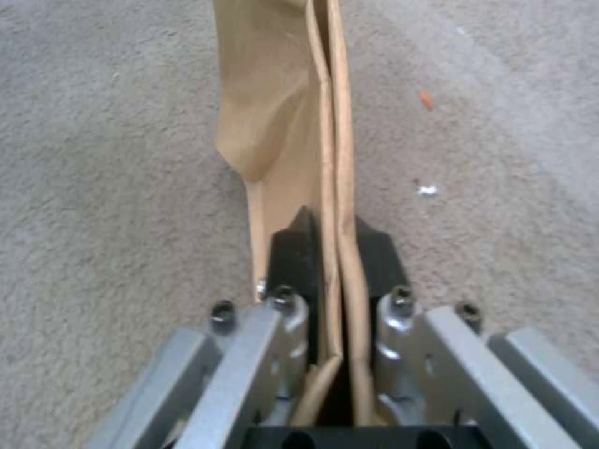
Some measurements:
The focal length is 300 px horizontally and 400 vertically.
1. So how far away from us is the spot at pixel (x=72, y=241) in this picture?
Looks like 16 cm.
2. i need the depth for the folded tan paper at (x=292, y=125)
Roughly 15 cm.
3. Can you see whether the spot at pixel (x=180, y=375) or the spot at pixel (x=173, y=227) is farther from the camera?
I'd go with the spot at pixel (x=173, y=227).
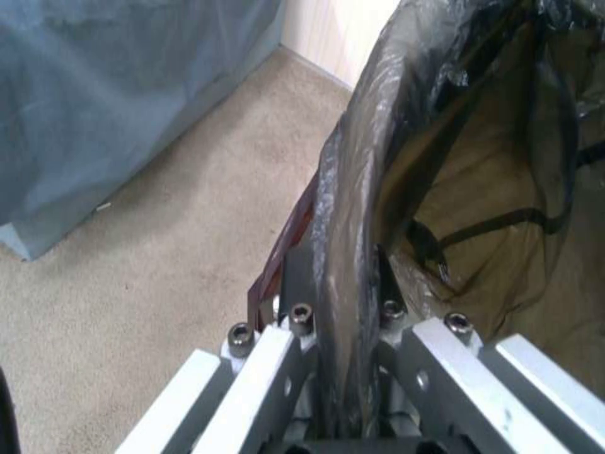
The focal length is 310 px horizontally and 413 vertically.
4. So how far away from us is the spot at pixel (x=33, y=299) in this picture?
Looks like 40 cm.
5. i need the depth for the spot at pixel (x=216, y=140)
Roughly 65 cm.
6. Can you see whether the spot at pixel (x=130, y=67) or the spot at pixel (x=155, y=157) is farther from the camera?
I'd go with the spot at pixel (x=155, y=157).
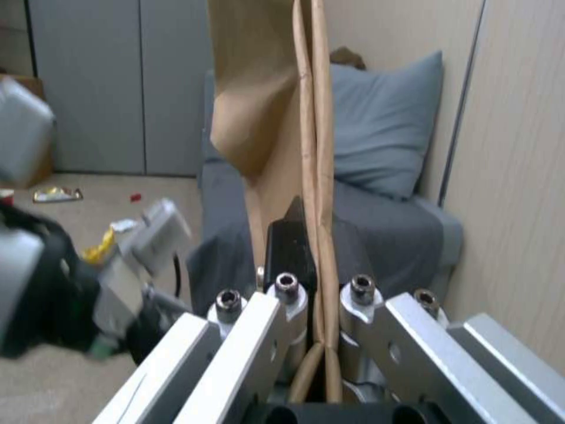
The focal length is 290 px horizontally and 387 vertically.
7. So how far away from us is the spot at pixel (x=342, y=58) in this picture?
Looks like 143 cm.
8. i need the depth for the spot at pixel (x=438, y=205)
Roughly 98 cm.
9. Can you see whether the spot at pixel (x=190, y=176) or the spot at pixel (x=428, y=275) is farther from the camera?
I'd go with the spot at pixel (x=190, y=176).
